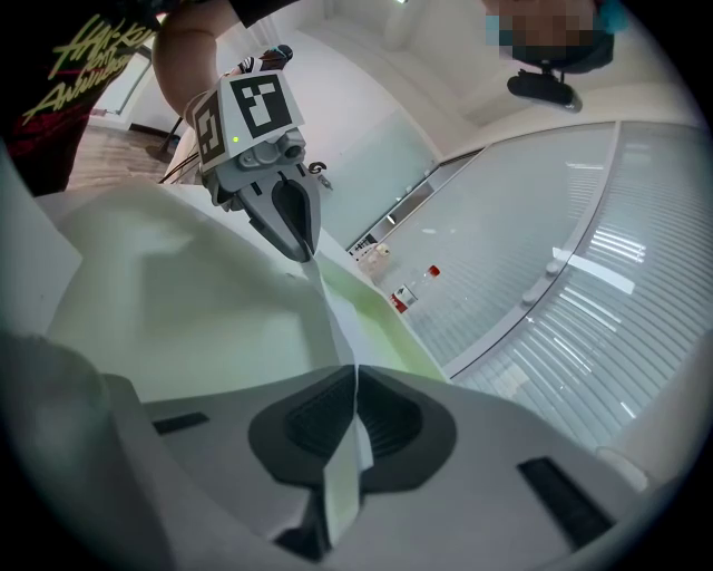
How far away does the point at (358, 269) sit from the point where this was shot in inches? 31.9 in.
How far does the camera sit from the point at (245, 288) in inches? The depth is 6.9 in.
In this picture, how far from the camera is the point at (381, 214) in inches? Roughly 76.6 in.
